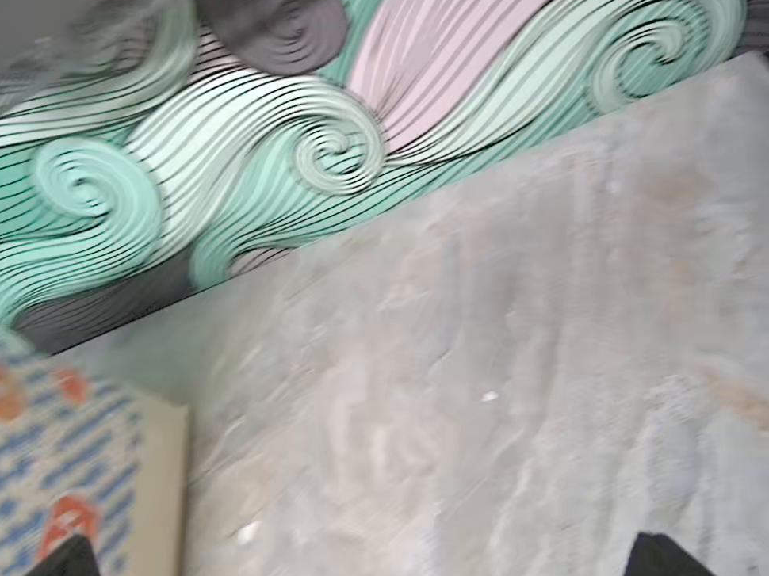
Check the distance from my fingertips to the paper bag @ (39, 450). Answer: 359mm
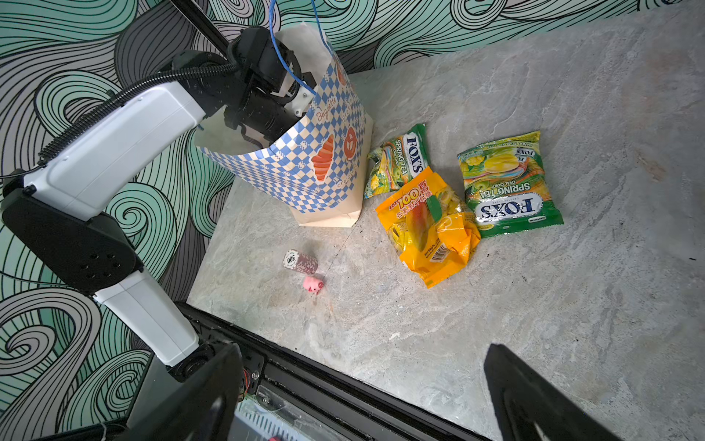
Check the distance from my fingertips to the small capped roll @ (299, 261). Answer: 439mm
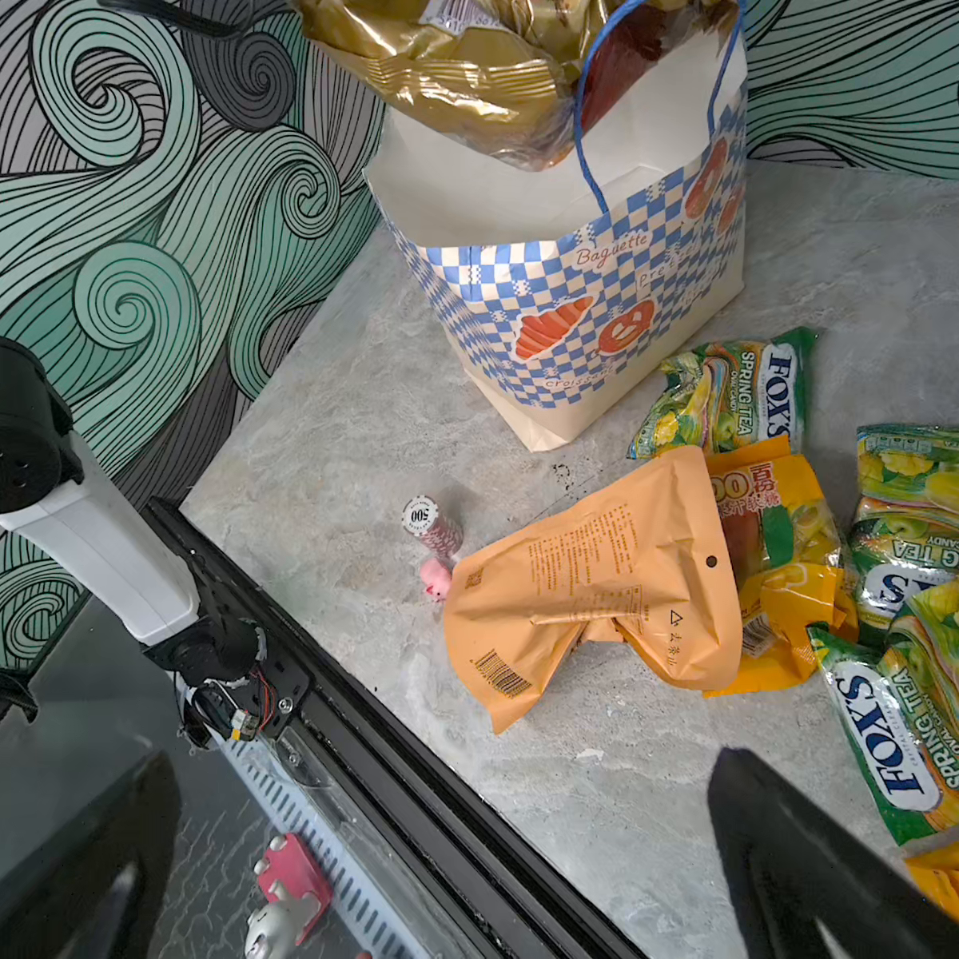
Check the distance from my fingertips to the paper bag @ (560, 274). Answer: 316mm
